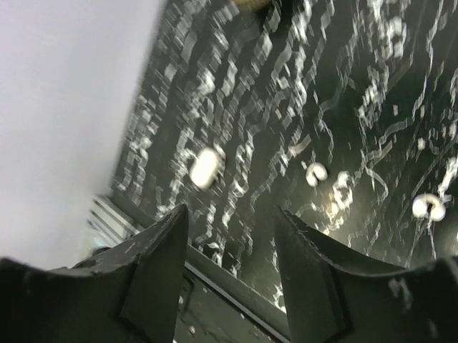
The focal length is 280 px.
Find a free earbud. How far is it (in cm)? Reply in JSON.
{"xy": [315, 173], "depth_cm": 36.6}
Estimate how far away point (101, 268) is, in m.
0.068
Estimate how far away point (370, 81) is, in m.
0.347
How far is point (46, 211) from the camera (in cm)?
65.7
